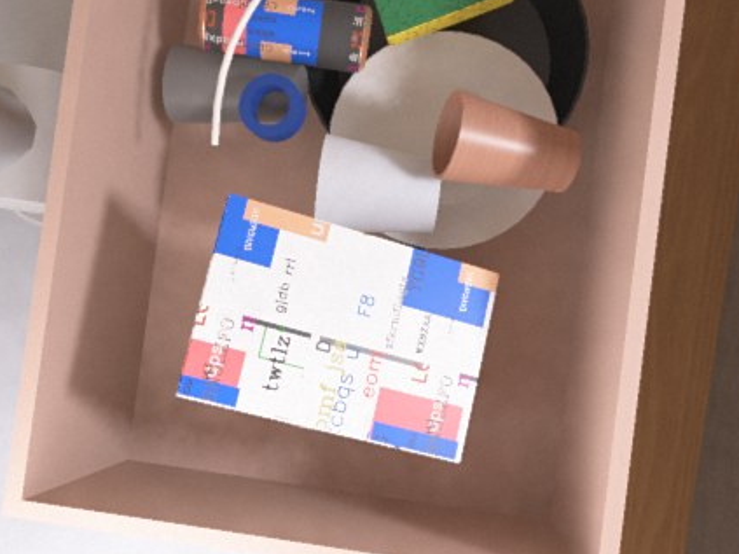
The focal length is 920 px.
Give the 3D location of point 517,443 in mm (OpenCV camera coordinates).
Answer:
(128, 144, 796)

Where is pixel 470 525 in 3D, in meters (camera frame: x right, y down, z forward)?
(0.080, 0.196, 0.723)

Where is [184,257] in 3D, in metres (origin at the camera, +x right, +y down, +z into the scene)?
(-0.167, -0.017, 0.827)

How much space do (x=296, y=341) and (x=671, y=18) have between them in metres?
0.320

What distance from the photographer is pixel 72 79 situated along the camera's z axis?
0.619 metres

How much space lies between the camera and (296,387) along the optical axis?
0.616 metres

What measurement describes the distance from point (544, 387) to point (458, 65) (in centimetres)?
28.4

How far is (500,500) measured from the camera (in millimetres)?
793

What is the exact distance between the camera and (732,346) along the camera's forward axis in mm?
1487

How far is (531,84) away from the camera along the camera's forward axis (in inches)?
30.13

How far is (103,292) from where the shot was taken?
71.0 centimetres

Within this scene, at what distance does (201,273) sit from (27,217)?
0.160m

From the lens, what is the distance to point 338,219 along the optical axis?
0.695 meters

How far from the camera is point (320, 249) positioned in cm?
63.1

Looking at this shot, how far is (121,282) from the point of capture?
747 mm
